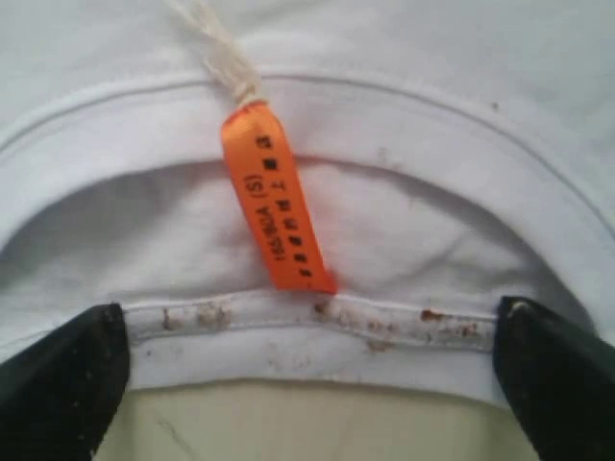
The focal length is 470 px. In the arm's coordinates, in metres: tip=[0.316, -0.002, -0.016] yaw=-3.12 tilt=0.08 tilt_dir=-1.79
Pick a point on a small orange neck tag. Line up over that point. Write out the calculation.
Small orange neck tag: pixel (259, 158)
Spot straight below the gripper: (311, 330)
Error right in the picture ~ -0.012 m
Error up in the picture ~ 0.046 m
Picture right, in the arm's axes = (cos(yaw), sin(yaw)) = (cos(-3.12), sin(-3.12)) = (-1.000, -0.022)
Picture up, in the arm's axes = (-sin(yaw), cos(yaw)) = (0.022, -1.000)
Move = error right * picture right + error up * picture up = -0.012 * (-1.000, -0.022) + 0.046 * (0.022, -1.000) = (0.013, -0.046) m
Target = tip + move = (0.316, -0.002) + (0.013, -0.046) = (0.329, -0.048) m
Length of the move = sqrt(0.013**2 + (-0.046)**2) = 0.048 m
Already lined up (within 0.02 m)? 0.048 >= 0.02, so no
